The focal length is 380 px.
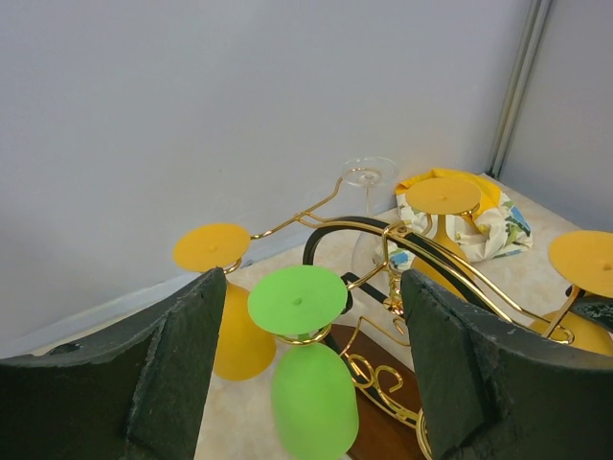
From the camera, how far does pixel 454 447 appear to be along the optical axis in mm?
94

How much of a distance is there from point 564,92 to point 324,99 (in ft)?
1.610

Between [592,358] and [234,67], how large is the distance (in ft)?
1.805

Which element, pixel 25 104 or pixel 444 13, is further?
pixel 444 13

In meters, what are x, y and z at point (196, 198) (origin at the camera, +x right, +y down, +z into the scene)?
(-0.188, -0.052, 0.615)

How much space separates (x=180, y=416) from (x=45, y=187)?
1.709 ft

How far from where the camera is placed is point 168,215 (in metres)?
0.608

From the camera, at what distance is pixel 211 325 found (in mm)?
130

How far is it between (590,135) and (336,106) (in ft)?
1.636

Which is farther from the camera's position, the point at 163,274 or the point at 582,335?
the point at 163,274

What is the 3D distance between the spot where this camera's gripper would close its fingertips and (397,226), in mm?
177

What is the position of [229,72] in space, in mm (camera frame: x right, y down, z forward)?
(-116, -224, 527)

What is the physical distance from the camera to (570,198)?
78.8cm

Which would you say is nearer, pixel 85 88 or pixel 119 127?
pixel 85 88

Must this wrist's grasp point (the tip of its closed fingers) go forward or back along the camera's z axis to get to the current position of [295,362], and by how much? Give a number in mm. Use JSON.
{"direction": "forward", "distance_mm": 159}

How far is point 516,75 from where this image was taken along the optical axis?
2.567 ft

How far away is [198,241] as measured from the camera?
1.215 ft

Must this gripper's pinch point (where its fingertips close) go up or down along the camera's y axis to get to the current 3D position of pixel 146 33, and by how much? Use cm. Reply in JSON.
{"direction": "up", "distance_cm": 26.1}

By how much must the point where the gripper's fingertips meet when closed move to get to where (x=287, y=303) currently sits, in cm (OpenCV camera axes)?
(-1.8, 3.5, 12.9)

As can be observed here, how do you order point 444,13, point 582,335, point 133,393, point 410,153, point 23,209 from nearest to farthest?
point 133,393, point 582,335, point 23,209, point 444,13, point 410,153

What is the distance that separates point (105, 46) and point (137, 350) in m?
0.486

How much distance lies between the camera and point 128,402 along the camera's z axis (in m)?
0.074

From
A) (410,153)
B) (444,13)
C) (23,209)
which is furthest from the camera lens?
(410,153)

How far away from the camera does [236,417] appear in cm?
48.5

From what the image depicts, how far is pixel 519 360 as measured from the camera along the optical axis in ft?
0.209

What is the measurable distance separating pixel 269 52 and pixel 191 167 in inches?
8.17

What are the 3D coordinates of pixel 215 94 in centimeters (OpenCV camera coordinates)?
(-13.8, -19.5, 53.5)
